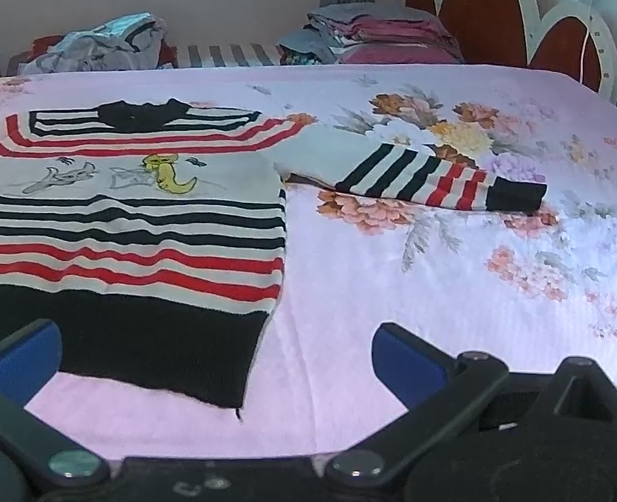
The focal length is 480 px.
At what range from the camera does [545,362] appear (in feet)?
1.33

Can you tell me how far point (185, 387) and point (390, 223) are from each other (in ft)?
1.03

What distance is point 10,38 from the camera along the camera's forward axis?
188.4 cm

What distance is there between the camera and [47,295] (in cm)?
40.7

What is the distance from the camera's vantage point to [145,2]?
78.25 inches

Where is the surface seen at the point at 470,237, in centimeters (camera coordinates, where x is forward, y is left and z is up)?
(55.9, -19.6, 1.4)

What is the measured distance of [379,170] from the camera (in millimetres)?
662

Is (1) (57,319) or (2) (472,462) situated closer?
(2) (472,462)

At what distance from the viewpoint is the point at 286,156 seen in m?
0.66

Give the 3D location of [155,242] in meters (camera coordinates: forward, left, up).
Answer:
(0.486, 0.158, 0.008)

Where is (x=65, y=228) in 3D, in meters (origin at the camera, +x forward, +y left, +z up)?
(0.492, 0.270, 0.023)

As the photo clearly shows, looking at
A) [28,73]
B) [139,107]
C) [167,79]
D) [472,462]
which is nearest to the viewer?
[472,462]

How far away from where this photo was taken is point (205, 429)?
1.096 ft

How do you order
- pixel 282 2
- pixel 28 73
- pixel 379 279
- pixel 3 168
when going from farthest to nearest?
pixel 282 2 → pixel 28 73 → pixel 3 168 → pixel 379 279

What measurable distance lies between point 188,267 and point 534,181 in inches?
20.97

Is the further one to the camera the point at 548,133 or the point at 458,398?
the point at 548,133

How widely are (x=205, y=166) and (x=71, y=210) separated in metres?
0.19

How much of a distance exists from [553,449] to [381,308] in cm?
39.5

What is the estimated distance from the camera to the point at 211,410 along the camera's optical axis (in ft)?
1.14

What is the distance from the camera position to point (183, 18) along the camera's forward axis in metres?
2.08

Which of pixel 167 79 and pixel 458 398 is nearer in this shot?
pixel 458 398

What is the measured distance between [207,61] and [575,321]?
1.90m

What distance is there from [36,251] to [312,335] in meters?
0.30
